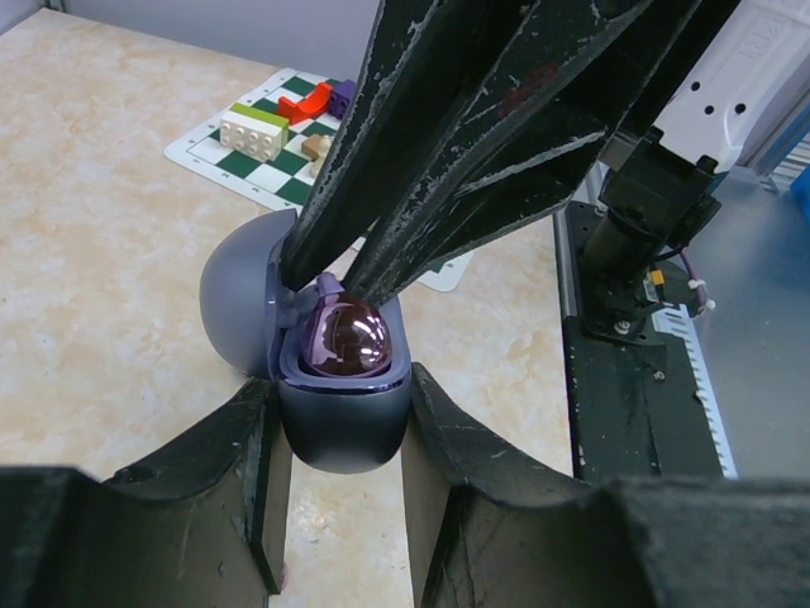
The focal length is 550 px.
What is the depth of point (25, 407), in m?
0.37
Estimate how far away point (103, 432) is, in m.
0.37
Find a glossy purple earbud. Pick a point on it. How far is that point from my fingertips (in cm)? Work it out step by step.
Where the fingertips would meet: at (344, 375), depth ≈ 14.9 cm
Glossy purple earbud: at (347, 340), depth ≈ 10.7 cm
Forward = object depth − fingertip depth = 10.7 − 14.9 = -4.2 cm
Right of the fingertips ≈ 0.1 cm
Down from the fingertips ≈ -1.2 cm
Total distance = √(forward² + right² + down²) = √((-4.2)² + 0.1² + (-1.2)²) = 4.4 cm
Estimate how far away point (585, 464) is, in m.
0.41
